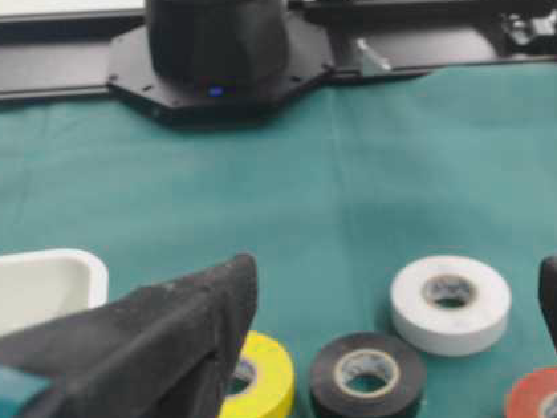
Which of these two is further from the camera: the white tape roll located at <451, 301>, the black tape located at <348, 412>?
The white tape roll.
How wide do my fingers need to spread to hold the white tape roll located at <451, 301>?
7.4 centimetres.
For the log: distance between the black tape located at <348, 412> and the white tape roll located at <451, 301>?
13.0 centimetres.
